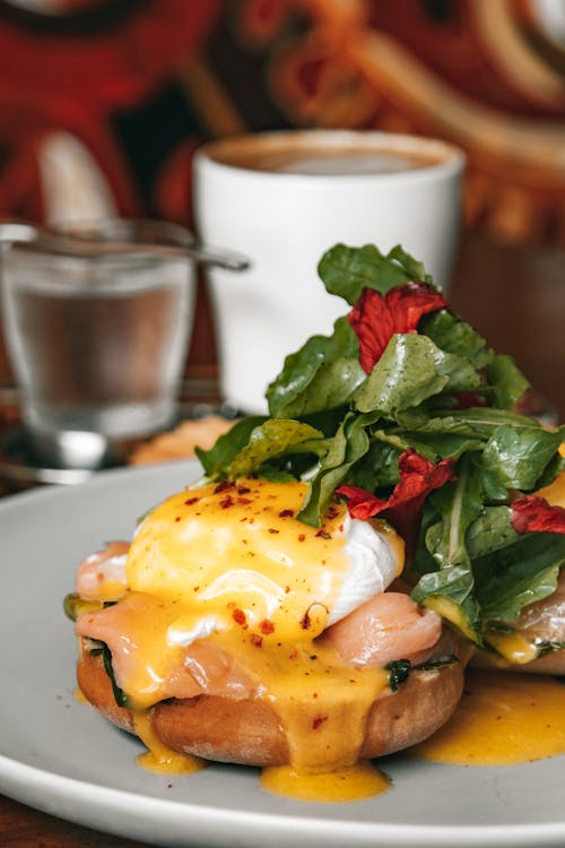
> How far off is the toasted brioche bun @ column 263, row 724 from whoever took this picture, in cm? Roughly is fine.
Somewhere near 44 cm.
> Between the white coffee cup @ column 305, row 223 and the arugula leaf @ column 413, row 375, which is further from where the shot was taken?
The white coffee cup is deeper.
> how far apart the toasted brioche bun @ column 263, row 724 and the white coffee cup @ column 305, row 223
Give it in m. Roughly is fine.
Straight line: 0.33 m.
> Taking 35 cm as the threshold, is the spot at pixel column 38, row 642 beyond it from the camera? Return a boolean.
True
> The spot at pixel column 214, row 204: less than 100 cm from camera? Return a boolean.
True
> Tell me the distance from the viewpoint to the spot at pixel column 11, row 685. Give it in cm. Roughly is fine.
I'd estimate 48 cm.
